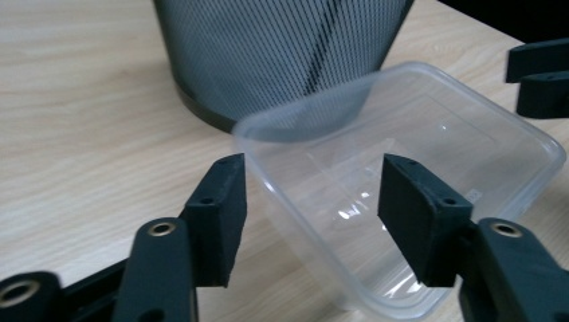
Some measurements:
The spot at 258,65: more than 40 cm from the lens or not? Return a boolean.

False

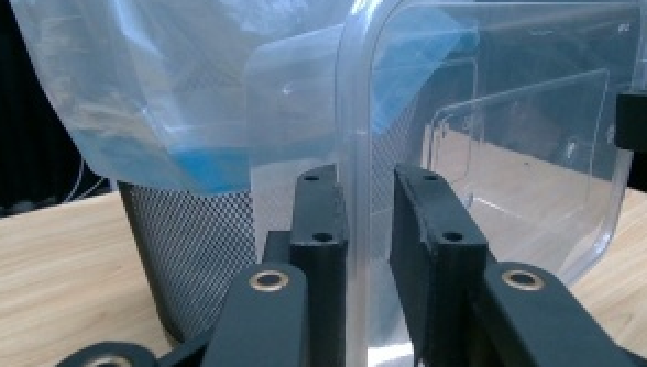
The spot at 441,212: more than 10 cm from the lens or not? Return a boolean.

False

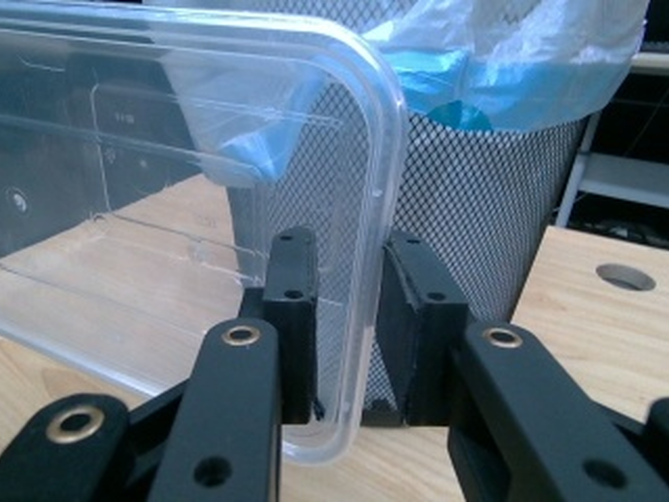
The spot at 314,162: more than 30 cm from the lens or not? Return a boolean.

False

